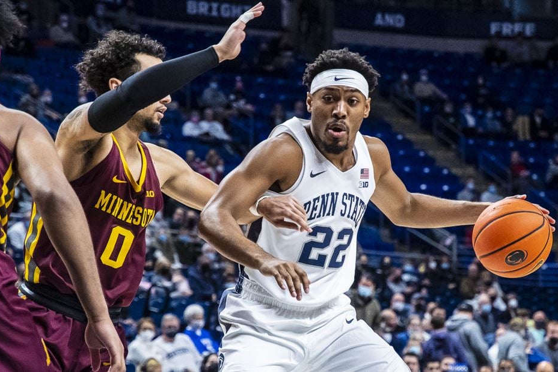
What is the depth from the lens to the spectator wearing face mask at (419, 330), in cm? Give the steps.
Edge pixels: (410, 315), (424, 342)
Actual span across the view: about 33.6 cm
Span in the image = sqrt((424 - 410)^2 + (342 - 315)^2) = 30 px
Focal length: about 950 px
Distance from the camera = focal length * actual span / span in the image = 950 * 33.6 / 30 = 1064.0 cm
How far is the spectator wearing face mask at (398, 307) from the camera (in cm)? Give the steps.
Edge pixels: (392, 295), (409, 316)
Actual span across the view: about 32.5 cm
Span in the image = sqrt((409 - 392)^2 + (316 - 295)^2) = 27 px
Distance from the camera = focal length * actual span / span in the image = 950 * 32.5 / 27 = 1143.5 cm
